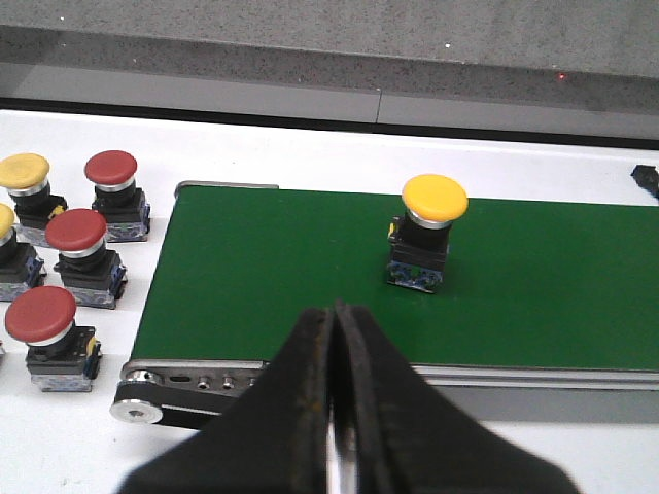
To centre the yellow button at [434, 196] by trimming the frame, which side should I trim, right or left? left
Measuring horizontal pixel position from the image's left edge, is the red button at [42, 313] nearer to that edge than the yellow button at [434, 196]? yes
Pulling the red button at [42, 313] to centre it in the picture: is the trailing edge its right or left side? left
